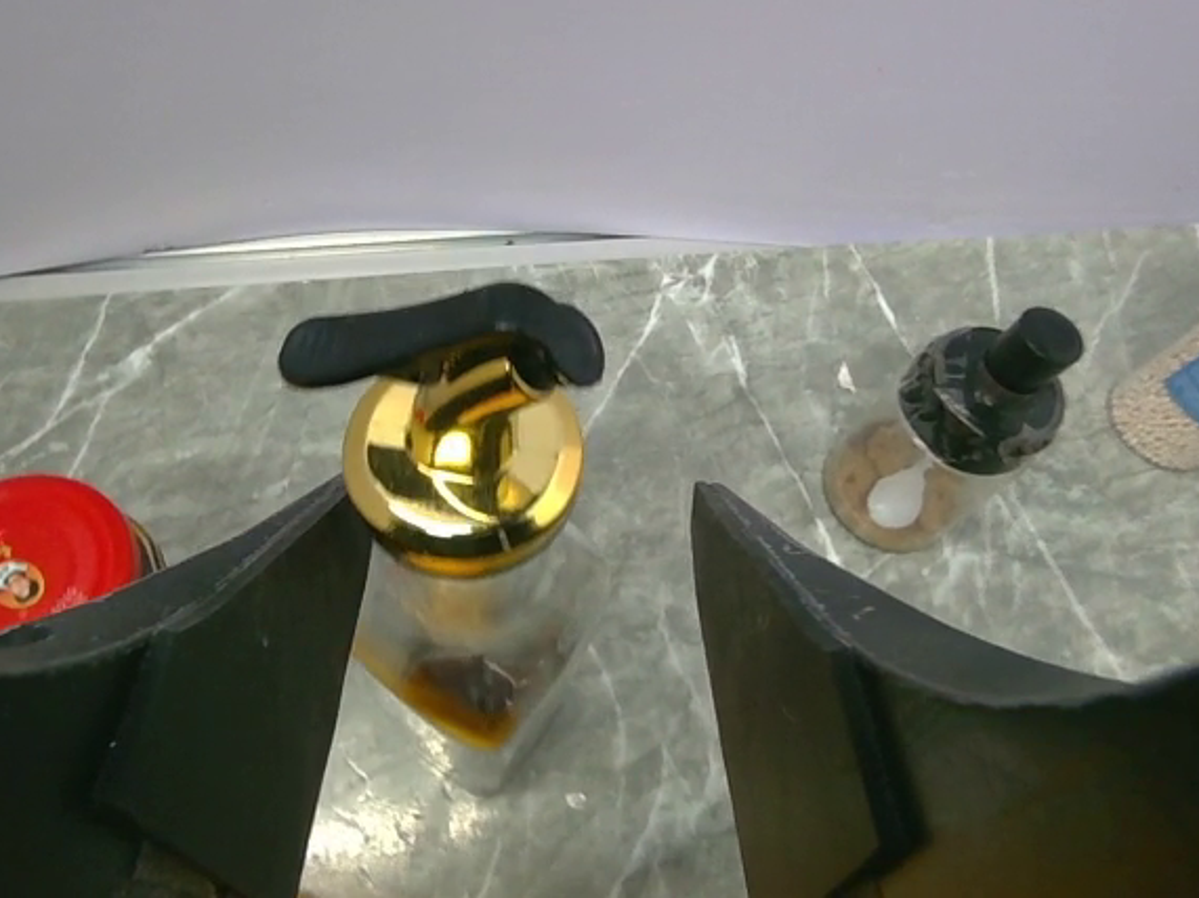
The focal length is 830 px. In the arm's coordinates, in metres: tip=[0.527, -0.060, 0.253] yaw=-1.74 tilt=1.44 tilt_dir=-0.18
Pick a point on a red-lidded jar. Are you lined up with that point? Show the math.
Red-lidded jar: pixel (1, 546)
Where the gripper would land, going straight down: (531, 497)
Error right in the image ≈ -0.147 m
Error up in the image ≈ 0.021 m, ignoring height (the point only appears below the landing spot because of the viewpoint)
Image right, in the arm's axes = (cos(yaw), sin(yaw)) = (cos(-1.74), sin(-1.74)) = (-0.168, -0.986)
Image up, in the arm's axes = (-sin(yaw), cos(yaw)) = (0.986, -0.168)
Move = error right · image right + error up · image up = -0.147 · (-0.168, -0.986) + 0.021 · (0.986, -0.168) = (0.045, 0.141) m
Target = tip + move = (0.527, -0.060) + (0.045, 0.141) = (0.572, 0.081) m
Length of the move = √(0.045² + 0.141²) = 0.148 m
Lined up (within 0.02 m)? 0.148 ≥ 0.02, so no
